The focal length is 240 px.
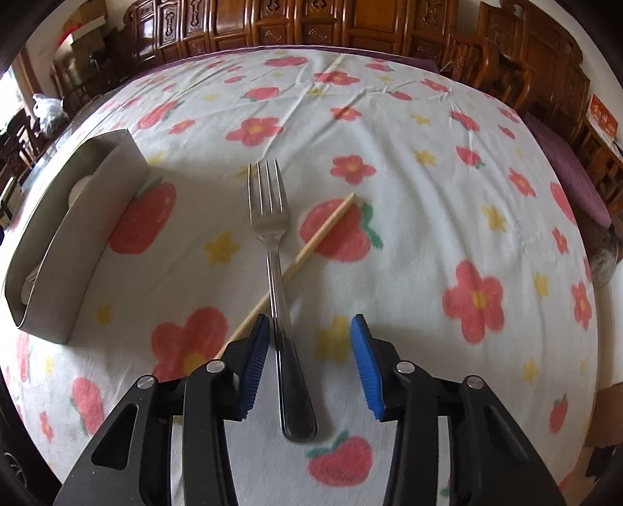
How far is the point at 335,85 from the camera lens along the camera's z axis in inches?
10.24

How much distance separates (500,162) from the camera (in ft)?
0.65

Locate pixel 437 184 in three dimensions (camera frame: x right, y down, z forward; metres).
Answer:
(0.107, -0.066, 0.174)

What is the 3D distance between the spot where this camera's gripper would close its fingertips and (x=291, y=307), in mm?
17

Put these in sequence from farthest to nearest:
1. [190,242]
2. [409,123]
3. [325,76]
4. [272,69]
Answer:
[272,69], [325,76], [409,123], [190,242]

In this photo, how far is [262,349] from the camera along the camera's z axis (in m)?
0.10

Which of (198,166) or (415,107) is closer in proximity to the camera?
(198,166)

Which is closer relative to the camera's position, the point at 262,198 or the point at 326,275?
the point at 326,275

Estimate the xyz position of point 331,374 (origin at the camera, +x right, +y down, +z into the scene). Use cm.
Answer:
(1.1, 5.9, 11.6)

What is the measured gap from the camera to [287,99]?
24.0 centimetres

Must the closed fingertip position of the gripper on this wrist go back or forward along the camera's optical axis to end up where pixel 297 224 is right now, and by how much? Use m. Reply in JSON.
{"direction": "forward", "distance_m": 0.028}

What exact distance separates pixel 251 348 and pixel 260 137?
0.19 m

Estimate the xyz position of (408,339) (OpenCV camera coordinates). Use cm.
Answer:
(5.5, 4.3, 12.2)

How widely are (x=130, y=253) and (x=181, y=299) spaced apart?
70 millimetres

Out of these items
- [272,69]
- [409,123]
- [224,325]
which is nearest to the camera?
[224,325]

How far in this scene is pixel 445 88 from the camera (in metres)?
0.29

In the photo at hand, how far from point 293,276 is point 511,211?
0.687ft

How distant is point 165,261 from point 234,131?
0.493 feet

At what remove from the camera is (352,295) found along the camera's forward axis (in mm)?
135

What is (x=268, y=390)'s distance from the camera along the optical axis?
11.2cm

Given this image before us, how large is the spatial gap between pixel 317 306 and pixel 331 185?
0.09 meters

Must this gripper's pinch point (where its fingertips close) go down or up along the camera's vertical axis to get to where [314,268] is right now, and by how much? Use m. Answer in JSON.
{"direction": "up", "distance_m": 0.033}

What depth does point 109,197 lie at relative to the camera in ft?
0.48

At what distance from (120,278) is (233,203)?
108 mm

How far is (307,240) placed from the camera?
152 millimetres

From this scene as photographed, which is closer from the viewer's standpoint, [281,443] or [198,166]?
[281,443]

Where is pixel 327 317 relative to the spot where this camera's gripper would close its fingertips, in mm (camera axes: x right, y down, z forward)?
(8, -6, 1)
